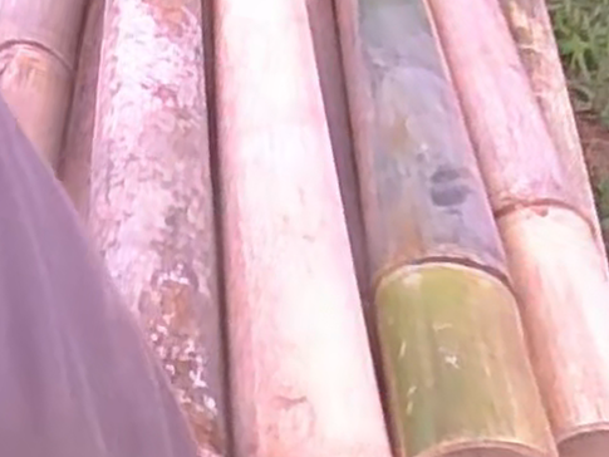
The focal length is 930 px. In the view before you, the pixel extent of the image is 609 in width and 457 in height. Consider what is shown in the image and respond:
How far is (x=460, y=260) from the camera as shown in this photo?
0.530 m

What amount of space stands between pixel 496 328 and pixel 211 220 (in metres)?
0.170

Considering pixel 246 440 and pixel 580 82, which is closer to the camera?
pixel 246 440

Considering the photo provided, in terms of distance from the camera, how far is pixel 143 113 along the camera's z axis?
1.878 feet

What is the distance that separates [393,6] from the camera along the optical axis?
77.0 cm

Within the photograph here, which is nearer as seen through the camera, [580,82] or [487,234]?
[487,234]

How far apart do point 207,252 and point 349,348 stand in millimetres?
104

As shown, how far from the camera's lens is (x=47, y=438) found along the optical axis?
0.725 ft

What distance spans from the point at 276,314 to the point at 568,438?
0.167 m

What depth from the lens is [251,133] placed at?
1.950 ft

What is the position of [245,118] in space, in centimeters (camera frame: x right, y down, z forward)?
(-3.9, -7.2, 60.7)

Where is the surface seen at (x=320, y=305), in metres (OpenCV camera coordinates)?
(0.008, 0.040, 0.495)

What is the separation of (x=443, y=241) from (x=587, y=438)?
0.409 ft

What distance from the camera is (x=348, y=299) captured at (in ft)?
1.664

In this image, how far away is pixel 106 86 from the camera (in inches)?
23.77

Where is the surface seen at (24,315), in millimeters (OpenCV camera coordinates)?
(-63, 20, 207)

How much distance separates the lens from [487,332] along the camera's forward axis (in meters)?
0.493

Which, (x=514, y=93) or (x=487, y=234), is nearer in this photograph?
(x=487, y=234)

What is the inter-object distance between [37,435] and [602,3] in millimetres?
1066

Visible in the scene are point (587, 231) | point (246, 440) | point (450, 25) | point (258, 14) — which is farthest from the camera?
point (450, 25)

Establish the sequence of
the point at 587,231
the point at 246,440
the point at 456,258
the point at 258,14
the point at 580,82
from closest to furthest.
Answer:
the point at 246,440 → the point at 456,258 → the point at 587,231 → the point at 258,14 → the point at 580,82

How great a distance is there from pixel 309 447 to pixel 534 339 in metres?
0.173

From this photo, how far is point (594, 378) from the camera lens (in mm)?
535
